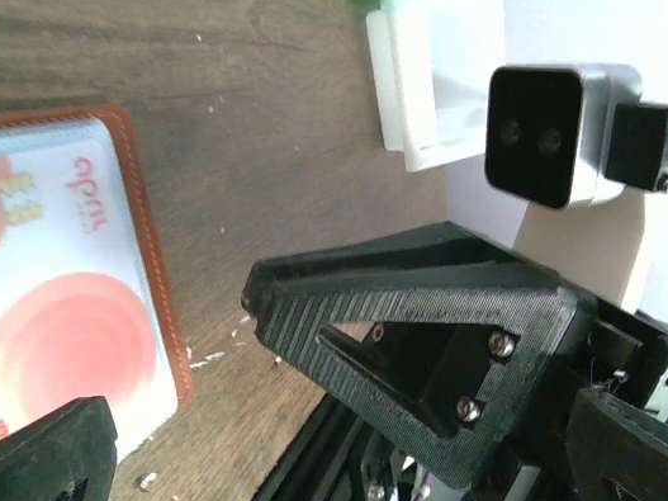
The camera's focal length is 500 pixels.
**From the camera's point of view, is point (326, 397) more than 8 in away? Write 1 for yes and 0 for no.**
1

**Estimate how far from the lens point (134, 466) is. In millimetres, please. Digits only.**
166

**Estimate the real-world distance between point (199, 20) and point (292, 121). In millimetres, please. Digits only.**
77

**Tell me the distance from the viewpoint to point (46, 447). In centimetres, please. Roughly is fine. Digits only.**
7

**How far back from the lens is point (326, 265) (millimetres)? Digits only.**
146

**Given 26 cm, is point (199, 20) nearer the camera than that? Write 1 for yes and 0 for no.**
1

